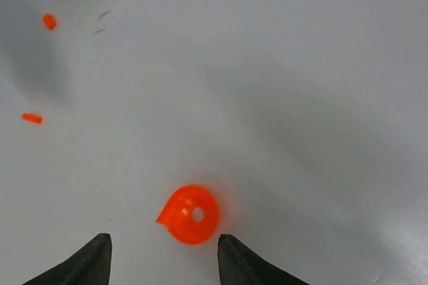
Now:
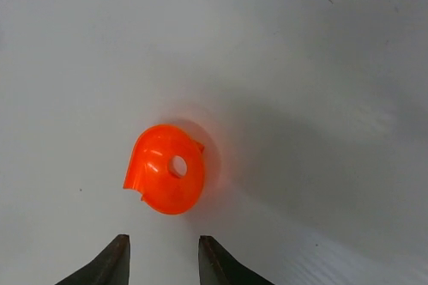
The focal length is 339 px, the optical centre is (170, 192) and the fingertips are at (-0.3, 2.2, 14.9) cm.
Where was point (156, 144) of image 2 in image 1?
[190, 197]
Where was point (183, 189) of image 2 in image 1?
[199, 229]
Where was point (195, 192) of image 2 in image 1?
[207, 233]
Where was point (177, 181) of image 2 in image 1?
[196, 224]
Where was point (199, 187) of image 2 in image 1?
[211, 230]
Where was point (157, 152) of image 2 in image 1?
[190, 202]
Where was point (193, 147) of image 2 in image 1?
[215, 204]
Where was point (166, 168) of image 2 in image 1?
[191, 214]
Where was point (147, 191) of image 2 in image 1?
[174, 226]
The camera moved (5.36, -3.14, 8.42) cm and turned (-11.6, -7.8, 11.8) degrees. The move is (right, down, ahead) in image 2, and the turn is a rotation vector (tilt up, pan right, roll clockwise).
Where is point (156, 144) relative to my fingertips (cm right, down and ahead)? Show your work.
Match in image 1: (190, 197)
Lens distortion: small
Corrected for the turn = (190, 197) rotated by (11.6, 7.8, -11.8) degrees = (231, 118)
Parallax in x = 231 - 156 = 75 px
Pixels from centre = 231 - 170 = 61 px
Depth = (focal length · move right - pixels from centre · move ahead) / parallax = (339 · 5.36 - 61 · 8.42) / 75 = (1817.04 - 513.62) / 75 = 1303.42 / 75 = 17.4 cm
Right of the camera = (x - centre x) · depth / focal length = (156 - 170) · 17.4 / 339 = -0.7 cm
Down from the camera = (y - centre y) · depth / focal length = (144 - 192) · 17.4 / 339 = -2.5 cm
From the fingertips = (right, down, depth) - fingertips = (-0.7, -2.5, 17.4) - (-0.3, 2.2, 14.9) = (-0.4, -4.7, 2.5) cm
Is that point where the fingertips would close? no
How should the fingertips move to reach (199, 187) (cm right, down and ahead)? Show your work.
Match in image 1: (211, 230)
Lens distortion: small
Corrected for the turn = (211, 230) rotated by (11.6, 7.8, -11.8) degrees = (259, 147)
Parallax in x = 259 - 199 = 60 px
Pixels from centre = 259 - 170 = 89 px
Depth = (focal length · move right - pixels from centre · move ahead) / parallax = (339 · 5.36 - 89 · 8.42) / 60 = (1817.04 - 749.38) / 60 = 1067.66 / 60 = 17.8 cm
Right of the camera = (x - centre x) · depth / focal length = (199 - 170) · 17.8 / 339 = 1.5 cm
Down from the camera = (y - centre y) · depth / focal length = (187 - 192) · 17.8 / 339 = -0.3 cm
From the fingertips = (right, down, depth) - fingertips = (1.5, -0.3, 17.8) - (-0.3, 2.2, 14.9) = (1.8, -2.5, 2.9) cm
Is that point where the fingertips would close? no
